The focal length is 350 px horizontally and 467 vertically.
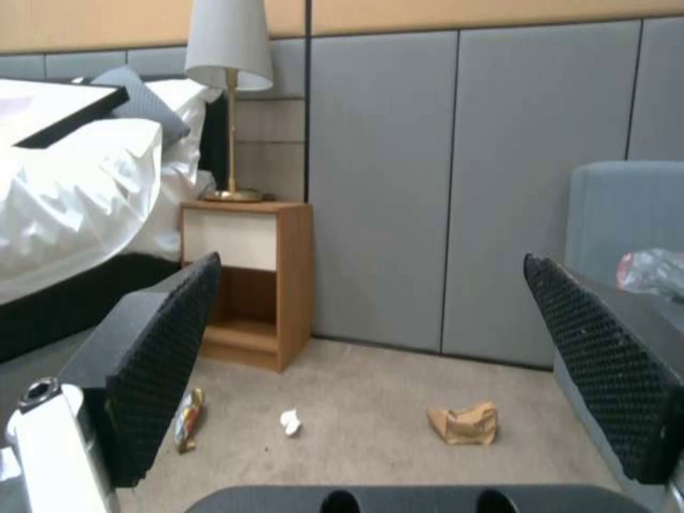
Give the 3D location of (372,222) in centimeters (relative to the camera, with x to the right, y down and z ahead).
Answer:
(12.0, -10.1, 135.6)

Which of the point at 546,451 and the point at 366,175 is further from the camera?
the point at 366,175

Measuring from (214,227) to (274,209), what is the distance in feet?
0.793

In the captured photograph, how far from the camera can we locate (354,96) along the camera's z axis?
4.263 ft

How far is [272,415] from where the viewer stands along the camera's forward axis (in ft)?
3.148

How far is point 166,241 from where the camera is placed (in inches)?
46.40

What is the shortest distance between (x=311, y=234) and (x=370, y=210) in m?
0.257

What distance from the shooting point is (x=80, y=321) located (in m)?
0.884

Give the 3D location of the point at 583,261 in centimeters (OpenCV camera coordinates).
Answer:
(69.8, 1.0, 99.0)

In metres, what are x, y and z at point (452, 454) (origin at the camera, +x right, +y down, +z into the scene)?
(0.275, 0.368, 0.858)

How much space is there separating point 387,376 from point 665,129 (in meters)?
1.042

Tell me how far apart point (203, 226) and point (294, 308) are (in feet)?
1.282

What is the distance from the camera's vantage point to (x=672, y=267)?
77.5 cm

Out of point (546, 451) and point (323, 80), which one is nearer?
point (546, 451)

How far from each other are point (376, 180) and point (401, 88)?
263 mm

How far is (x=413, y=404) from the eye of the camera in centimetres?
104.9

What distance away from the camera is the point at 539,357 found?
1.253 meters

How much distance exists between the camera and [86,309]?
0.897 meters

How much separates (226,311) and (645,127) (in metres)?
1.571

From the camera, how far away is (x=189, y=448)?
0.828 m
